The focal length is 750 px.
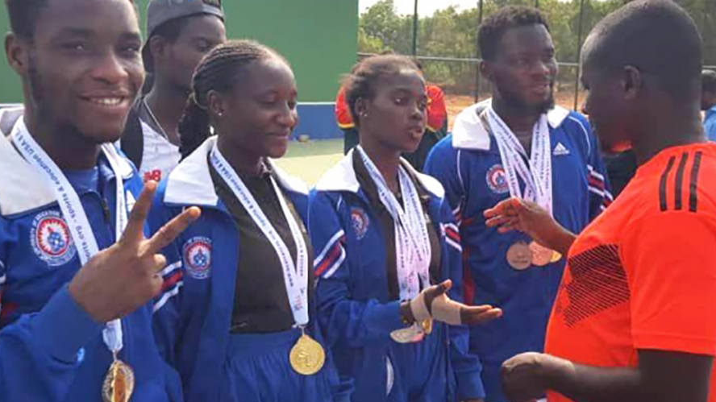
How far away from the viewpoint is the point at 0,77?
15.8m

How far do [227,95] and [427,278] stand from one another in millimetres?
920

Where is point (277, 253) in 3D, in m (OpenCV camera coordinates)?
(-0.22, 0.15, 2.08)

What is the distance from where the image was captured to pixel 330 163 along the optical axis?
14.6 metres

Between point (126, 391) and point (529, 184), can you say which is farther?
point (529, 184)

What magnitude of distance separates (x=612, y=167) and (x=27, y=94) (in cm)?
411

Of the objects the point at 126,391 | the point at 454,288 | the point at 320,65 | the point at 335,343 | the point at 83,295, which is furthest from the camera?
the point at 320,65

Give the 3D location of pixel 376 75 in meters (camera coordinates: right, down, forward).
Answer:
(0.07, -0.46, 2.74)

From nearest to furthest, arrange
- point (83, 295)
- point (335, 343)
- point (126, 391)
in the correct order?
1. point (83, 295)
2. point (126, 391)
3. point (335, 343)

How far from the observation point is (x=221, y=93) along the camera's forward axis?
2.26 meters

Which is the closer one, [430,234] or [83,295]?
[83,295]

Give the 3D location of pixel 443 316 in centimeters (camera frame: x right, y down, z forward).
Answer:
(25, 33, 218)

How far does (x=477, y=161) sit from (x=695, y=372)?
1.57m

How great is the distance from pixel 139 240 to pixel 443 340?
4.88ft

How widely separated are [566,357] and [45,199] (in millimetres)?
1216

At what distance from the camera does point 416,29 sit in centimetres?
1714

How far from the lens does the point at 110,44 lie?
4.97ft

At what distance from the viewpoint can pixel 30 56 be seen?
4.87ft

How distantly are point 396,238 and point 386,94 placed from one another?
55 centimetres

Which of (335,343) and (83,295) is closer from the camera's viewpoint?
(83,295)

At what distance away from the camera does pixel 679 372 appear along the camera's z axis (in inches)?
58.9

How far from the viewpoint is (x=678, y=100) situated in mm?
1701

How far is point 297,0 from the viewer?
21154 millimetres
